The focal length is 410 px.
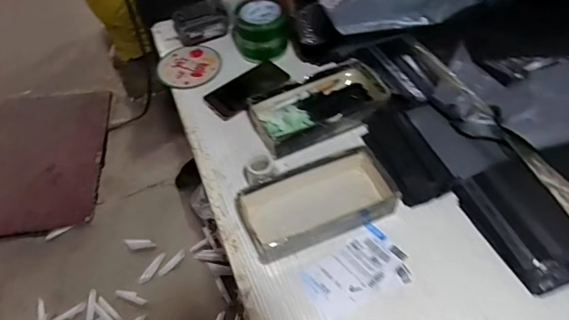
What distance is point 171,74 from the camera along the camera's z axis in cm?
82.6

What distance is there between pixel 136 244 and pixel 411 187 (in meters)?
1.131

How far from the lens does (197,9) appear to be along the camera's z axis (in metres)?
0.850

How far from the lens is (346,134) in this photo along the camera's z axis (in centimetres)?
72.1

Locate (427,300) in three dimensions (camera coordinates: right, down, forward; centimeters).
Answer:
(18.4, 18.1, 54.6)

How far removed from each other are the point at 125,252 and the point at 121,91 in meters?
0.822

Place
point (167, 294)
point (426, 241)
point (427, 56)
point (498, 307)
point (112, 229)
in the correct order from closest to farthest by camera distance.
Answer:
1. point (498, 307)
2. point (426, 241)
3. point (427, 56)
4. point (167, 294)
5. point (112, 229)

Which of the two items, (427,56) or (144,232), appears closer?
(427,56)

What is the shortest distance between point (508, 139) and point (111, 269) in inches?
51.41

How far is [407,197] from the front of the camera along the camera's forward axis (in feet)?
2.105

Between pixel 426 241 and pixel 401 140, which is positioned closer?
pixel 426 241

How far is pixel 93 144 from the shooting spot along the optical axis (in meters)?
1.778

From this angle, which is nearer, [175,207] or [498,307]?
[498,307]

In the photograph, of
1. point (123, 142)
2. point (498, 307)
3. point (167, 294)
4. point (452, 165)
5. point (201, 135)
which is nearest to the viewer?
point (498, 307)

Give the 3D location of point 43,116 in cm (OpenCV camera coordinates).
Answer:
(-112.3, -20.3, 186.5)

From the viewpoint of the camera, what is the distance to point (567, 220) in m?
0.588

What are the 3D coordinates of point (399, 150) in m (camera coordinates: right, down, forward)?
(0.186, -0.016, 0.687)

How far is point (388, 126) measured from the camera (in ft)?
2.320

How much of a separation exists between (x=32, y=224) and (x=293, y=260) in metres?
1.377

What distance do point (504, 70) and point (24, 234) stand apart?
1638 mm

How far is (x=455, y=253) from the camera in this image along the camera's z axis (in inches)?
22.78

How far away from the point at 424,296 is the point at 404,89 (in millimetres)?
359

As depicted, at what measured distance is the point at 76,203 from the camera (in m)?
1.587
